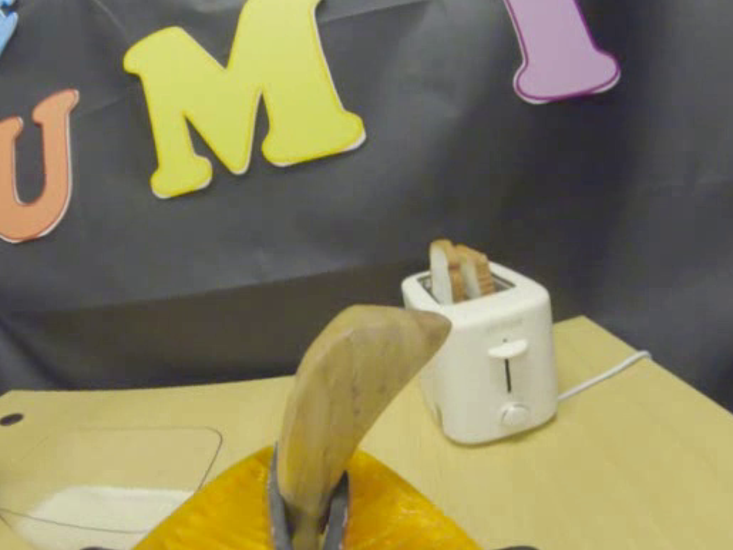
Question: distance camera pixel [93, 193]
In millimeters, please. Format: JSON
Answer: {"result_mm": 671}

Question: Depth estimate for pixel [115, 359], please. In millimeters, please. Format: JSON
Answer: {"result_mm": 746}

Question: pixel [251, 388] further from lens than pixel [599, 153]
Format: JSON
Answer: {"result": true}

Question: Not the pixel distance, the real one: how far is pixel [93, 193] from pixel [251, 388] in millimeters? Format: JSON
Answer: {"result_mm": 467}

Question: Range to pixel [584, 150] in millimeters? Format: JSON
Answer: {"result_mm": 525}

